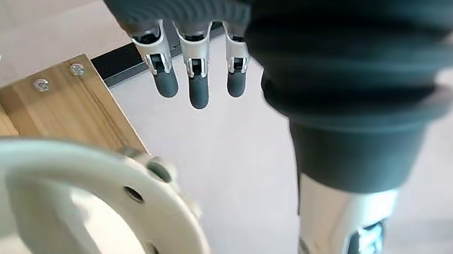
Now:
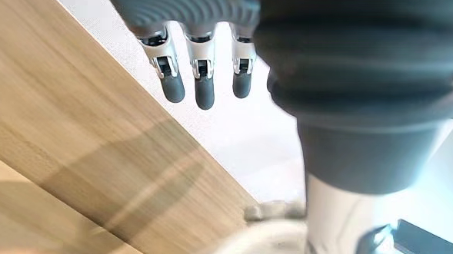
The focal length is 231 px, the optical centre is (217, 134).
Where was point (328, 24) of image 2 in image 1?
on the gripper
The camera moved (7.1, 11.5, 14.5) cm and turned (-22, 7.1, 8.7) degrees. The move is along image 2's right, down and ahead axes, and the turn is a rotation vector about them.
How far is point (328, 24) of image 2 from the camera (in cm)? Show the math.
Same point in image 1: it moves with the camera, so can't triangulate
Depth: about 4.8 cm
